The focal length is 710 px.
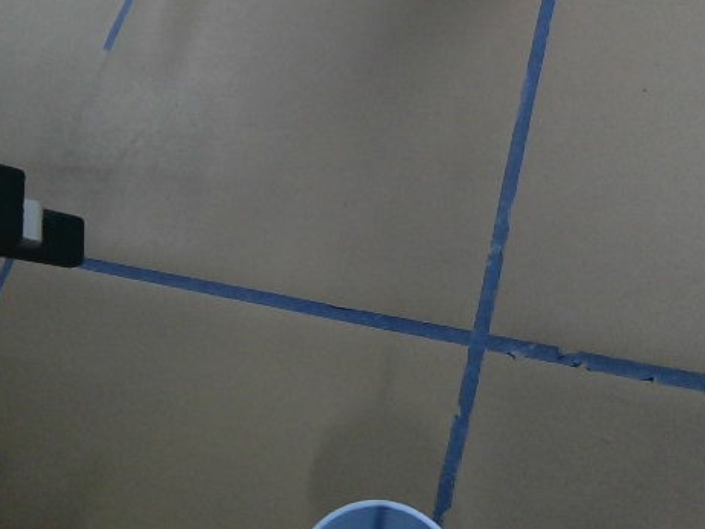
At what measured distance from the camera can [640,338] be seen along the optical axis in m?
0.41

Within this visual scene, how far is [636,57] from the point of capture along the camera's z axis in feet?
1.55

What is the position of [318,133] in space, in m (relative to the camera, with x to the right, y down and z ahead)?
(-0.026, -0.100, 0.535)

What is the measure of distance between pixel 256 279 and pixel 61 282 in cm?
17.4

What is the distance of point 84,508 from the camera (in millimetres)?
483

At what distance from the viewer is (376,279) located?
47.5 centimetres

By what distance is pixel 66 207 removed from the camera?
0.59m

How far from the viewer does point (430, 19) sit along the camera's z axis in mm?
541

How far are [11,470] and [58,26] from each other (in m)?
0.42

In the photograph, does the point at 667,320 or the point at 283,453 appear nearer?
the point at 667,320

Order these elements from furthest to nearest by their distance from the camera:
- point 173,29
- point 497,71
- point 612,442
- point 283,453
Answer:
point 173,29 → point 497,71 → point 283,453 → point 612,442

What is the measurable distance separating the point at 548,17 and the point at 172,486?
41.8 centimetres

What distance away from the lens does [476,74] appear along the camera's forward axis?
20.05 inches

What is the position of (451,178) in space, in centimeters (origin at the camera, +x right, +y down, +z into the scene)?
(6.8, -5.9, 48.5)

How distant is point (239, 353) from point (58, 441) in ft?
0.49

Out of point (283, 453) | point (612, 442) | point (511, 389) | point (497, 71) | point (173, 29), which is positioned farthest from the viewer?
point (173, 29)

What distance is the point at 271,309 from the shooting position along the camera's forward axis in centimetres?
49.3

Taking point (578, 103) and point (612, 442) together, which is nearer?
point (612, 442)

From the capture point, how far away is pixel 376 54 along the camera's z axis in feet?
1.79

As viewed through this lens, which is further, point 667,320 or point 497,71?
point 497,71

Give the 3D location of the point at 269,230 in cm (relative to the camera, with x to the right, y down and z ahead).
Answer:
(-6.1, -2.5, 51.7)

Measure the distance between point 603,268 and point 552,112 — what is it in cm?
11.7

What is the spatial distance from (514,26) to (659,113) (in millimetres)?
125
